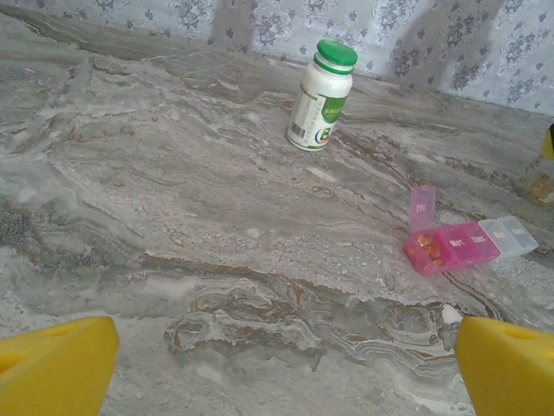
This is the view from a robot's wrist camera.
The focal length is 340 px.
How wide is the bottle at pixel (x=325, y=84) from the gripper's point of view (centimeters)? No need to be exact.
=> ~5 cm.
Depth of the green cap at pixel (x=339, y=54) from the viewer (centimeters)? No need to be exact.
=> ~32 cm.
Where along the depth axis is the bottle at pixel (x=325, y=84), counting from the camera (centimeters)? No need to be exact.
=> ~32 cm.
